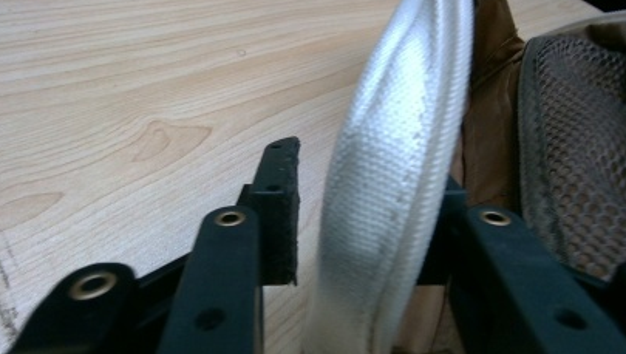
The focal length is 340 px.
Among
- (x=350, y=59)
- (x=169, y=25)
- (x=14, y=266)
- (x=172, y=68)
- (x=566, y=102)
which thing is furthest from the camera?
(x=350, y=59)

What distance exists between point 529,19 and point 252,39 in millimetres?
331

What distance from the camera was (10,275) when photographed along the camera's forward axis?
0.114 meters

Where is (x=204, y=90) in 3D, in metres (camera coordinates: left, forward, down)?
(0.059, 0.185, -0.048)

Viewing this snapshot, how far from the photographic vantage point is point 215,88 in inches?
7.38

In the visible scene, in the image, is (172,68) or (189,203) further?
(172,68)

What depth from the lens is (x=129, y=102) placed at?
0.167 m

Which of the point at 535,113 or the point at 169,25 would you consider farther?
the point at 169,25

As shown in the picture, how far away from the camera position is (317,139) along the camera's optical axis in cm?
18.0

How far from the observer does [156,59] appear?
0.623 feet

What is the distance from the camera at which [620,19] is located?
0.160 metres

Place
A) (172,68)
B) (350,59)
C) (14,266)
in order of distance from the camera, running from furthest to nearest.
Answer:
(350,59)
(172,68)
(14,266)

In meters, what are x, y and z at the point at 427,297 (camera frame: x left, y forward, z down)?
(-0.044, 0.129, 0.047)

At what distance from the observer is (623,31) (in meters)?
0.157

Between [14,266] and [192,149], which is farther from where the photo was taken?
[192,149]

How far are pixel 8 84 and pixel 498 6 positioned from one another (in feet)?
0.830

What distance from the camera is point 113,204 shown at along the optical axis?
5.36 inches

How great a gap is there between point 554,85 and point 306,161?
4.85 inches

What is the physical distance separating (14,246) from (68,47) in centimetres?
11.5

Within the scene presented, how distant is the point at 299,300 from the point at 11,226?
10.8cm

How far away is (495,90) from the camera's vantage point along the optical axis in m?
0.187

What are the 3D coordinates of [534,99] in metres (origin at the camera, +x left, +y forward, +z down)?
(-0.105, 0.156, -0.037)

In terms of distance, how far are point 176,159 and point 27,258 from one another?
64 millimetres
